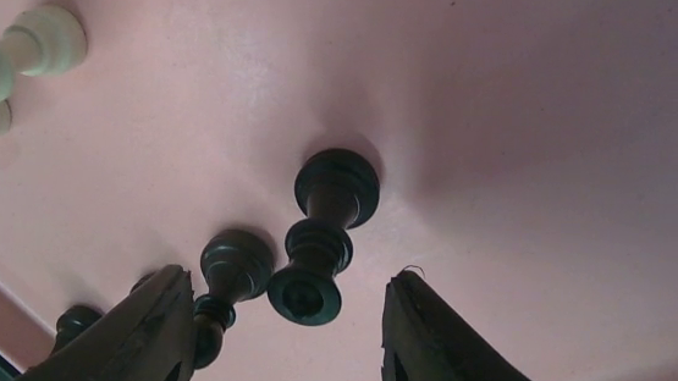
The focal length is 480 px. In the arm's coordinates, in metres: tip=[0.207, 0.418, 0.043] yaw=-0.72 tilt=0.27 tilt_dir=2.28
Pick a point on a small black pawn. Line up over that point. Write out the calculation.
Small black pawn: pixel (337, 186)
Where the gripper would land: (319, 226)
Offset right in the image ≈ 0.005 m
Offset up in the image ≈ 0.017 m
Image right, in the arm's axes = (cos(yaw), sin(yaw)) = (cos(-0.72), sin(-0.72)) = (0.752, -0.659)
Image up, in the arm's axes = (-sin(yaw), cos(yaw)) = (0.659, 0.752)
Move = offset right × image right + offset up × image up = 0.005 × (0.752, -0.659) + 0.017 × (0.659, 0.752) = (0.015, 0.009) m
New position = tip + move = (0.207, 0.418) + (0.015, 0.009) = (0.222, 0.427) m
Distance to move = √(0.015² + 0.009²) = 0.017 m
Lined up before the move (within 0.02 m)? 0.017 < 0.02, so yes
